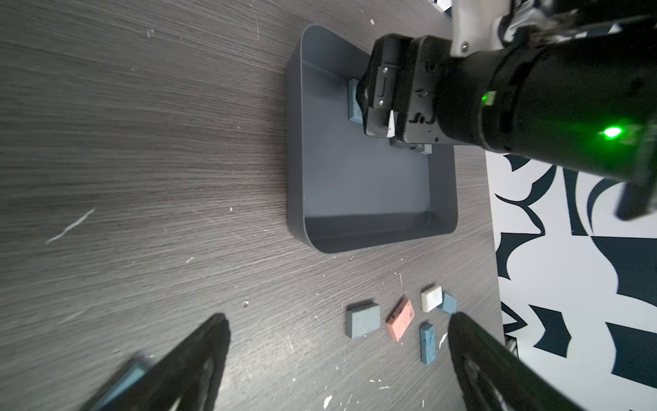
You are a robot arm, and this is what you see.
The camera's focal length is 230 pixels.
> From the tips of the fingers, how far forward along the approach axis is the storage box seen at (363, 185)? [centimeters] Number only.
19.3
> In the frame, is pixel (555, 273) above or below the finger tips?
Above
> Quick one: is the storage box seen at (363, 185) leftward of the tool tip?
No
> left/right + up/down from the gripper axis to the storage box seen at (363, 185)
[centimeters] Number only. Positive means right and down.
[3.5, 2.5]
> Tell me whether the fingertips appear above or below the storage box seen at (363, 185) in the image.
Below
